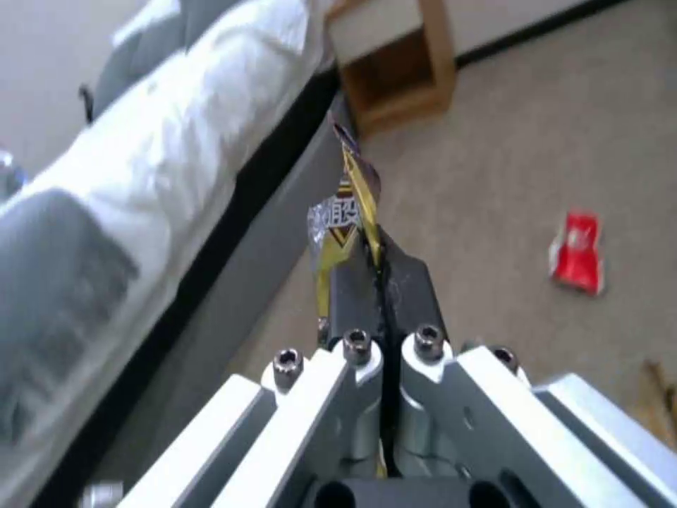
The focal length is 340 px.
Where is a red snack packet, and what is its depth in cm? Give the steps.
Position in the image: (579, 250)
Endpoints: (576, 212), (576, 288)
Apparent span = 288 - 212 = 76 px
Physical span ~ 14.5 cm
Depth = focal length * physical span / apparent span = 340 * 14.5 / 76 = 64.9 cm
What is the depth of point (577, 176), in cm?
85.4
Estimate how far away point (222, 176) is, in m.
0.934
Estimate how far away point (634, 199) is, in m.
0.738
